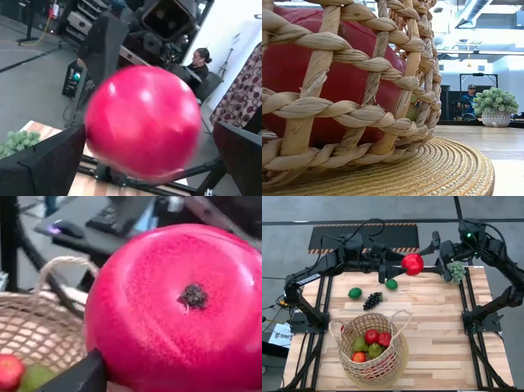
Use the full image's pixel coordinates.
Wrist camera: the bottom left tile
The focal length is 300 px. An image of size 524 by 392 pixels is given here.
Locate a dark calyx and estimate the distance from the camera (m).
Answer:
(193, 295), 0.094 m

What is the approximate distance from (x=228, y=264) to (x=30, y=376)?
56.6 centimetres

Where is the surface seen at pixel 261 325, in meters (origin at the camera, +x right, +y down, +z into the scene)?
(0.041, 0.010, 0.090)

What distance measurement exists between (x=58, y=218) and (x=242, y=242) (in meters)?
1.181

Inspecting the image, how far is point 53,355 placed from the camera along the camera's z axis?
0.661m

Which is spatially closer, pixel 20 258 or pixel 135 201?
pixel 135 201

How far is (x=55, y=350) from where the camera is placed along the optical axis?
666 mm

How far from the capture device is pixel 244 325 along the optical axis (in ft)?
0.291

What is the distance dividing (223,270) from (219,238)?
1.4 cm

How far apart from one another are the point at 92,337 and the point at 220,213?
0.128m

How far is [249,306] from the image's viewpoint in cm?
9.1

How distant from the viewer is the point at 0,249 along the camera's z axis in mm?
736

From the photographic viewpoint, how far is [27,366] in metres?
0.621

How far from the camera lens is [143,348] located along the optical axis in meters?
0.090

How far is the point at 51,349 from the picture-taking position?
66.4cm

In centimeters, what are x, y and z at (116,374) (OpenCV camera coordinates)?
(-0.5, 2.6, 9.6)

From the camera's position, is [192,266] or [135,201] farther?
[135,201]
